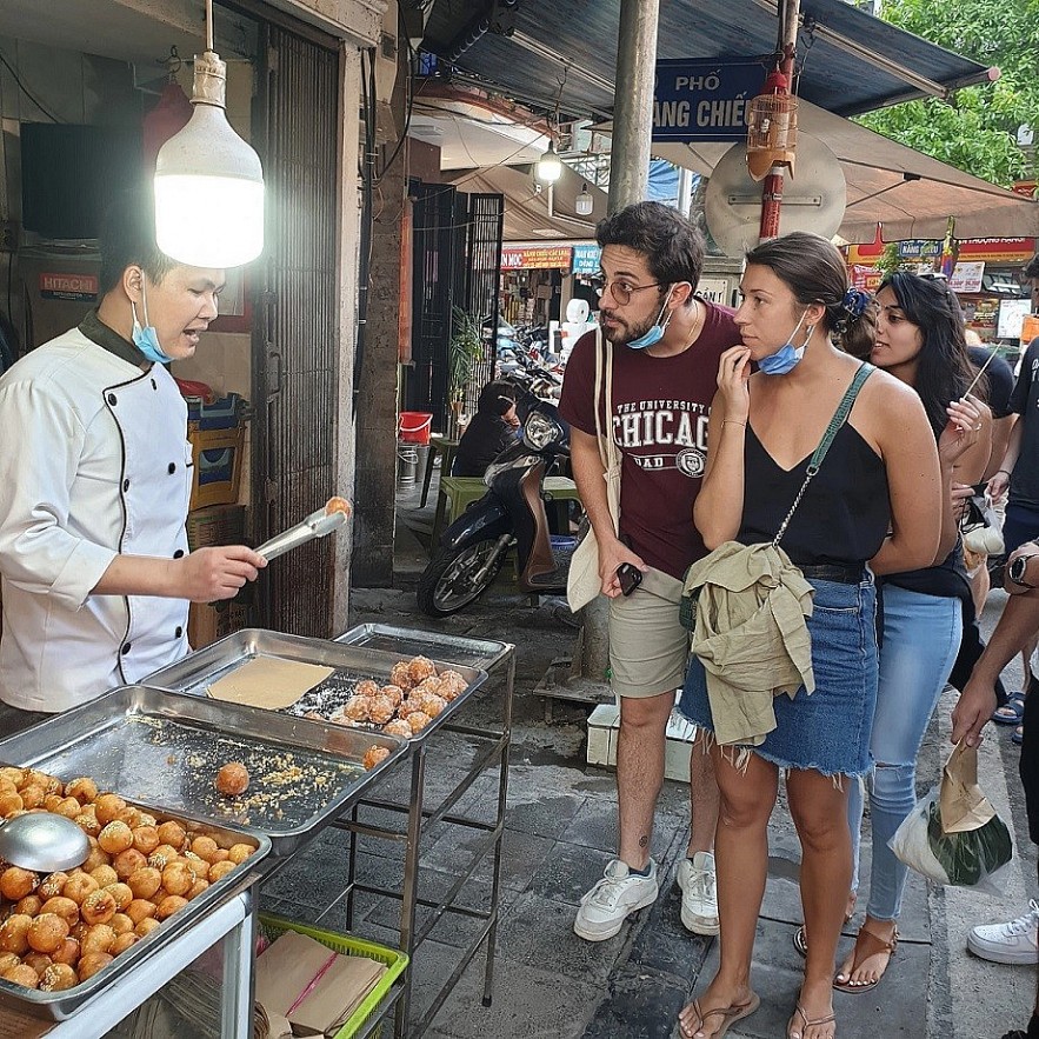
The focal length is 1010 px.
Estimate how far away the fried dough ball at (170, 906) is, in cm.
143.2
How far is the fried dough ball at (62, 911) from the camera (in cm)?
138.9
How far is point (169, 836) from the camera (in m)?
1.58
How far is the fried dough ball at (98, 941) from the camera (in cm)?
132.7
